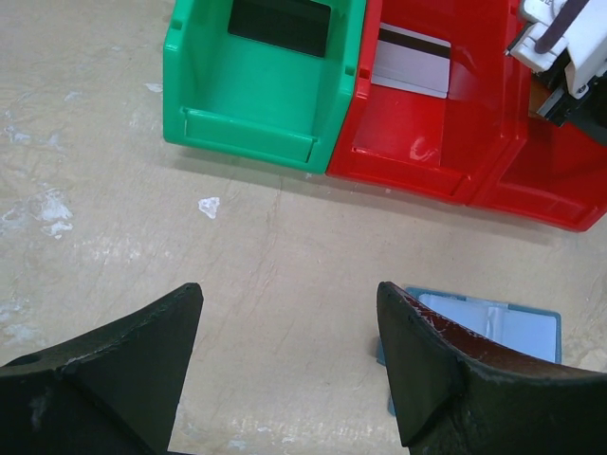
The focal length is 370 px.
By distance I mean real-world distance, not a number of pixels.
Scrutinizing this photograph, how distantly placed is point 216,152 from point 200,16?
9.5 cm

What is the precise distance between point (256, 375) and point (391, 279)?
0.133 m

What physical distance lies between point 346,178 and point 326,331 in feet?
0.398

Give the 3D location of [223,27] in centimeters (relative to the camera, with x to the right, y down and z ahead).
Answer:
(-7.2, -17.1, 30.8)

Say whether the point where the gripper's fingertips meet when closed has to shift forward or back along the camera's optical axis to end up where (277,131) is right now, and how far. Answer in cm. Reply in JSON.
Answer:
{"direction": "forward", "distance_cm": 11.2}

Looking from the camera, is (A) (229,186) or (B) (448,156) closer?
(A) (229,186)

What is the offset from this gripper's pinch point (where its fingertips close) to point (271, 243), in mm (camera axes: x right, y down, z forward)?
(-21, -15, 146)

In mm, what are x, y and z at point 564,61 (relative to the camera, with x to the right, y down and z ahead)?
(145, -96, 206)

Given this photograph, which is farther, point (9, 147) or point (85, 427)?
point (9, 147)

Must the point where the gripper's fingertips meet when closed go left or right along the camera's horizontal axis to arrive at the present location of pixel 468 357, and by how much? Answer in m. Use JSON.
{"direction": "right", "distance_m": 0.041}

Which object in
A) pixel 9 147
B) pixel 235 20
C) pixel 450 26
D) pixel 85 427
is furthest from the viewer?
pixel 450 26

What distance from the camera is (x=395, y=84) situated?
334 mm

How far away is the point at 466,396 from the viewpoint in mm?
68

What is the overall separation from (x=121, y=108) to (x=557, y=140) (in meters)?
0.395

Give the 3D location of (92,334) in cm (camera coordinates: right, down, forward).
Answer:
(-5.4, 2.6, 9.1)

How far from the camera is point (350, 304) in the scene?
30.1 cm

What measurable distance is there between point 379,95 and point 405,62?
0.043 meters

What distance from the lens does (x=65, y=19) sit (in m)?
0.286

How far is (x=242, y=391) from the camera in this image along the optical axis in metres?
0.274

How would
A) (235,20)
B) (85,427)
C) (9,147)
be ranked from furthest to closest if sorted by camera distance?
(235,20) → (9,147) → (85,427)

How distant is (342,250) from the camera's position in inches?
12.05

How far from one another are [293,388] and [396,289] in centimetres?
18.2

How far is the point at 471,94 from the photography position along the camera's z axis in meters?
0.305

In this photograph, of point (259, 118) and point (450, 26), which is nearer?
point (259, 118)

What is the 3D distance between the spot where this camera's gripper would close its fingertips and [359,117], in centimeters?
15.2

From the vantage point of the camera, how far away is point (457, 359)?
0.244 ft

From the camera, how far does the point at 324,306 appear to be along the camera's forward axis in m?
0.296
